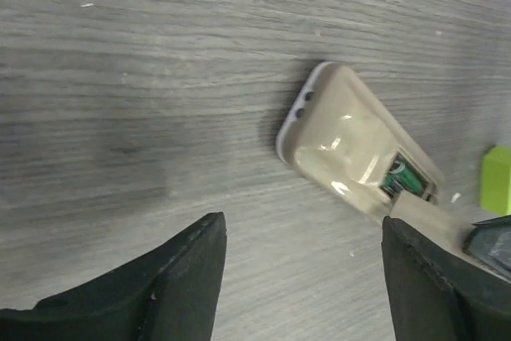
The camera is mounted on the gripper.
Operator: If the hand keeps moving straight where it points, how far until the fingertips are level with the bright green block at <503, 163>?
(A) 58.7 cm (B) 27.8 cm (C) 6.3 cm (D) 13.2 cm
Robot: D
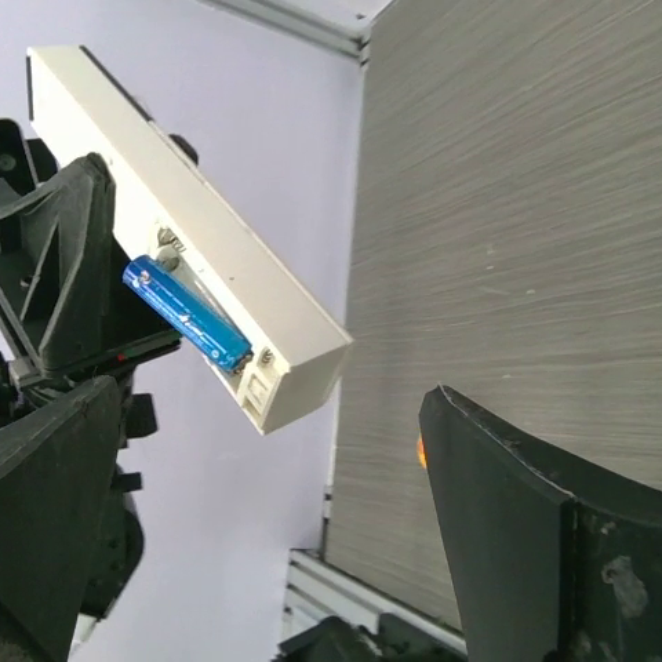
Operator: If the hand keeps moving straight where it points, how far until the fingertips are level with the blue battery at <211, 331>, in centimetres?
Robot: 1.7 cm.
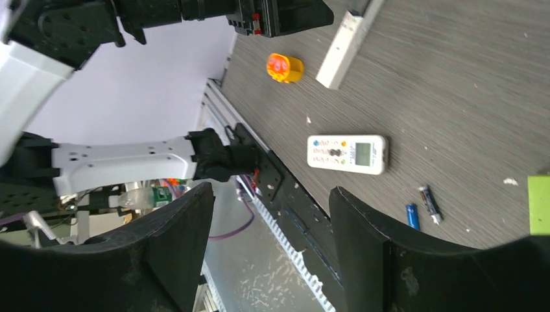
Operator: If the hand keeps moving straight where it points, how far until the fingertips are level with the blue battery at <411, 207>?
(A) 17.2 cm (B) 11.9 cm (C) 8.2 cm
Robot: C
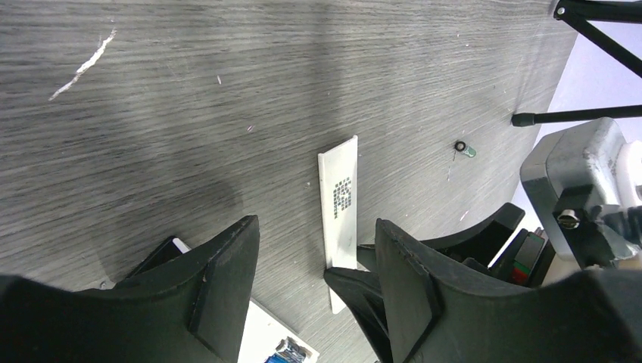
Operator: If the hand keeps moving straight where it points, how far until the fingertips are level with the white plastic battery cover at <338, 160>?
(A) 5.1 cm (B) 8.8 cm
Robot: A
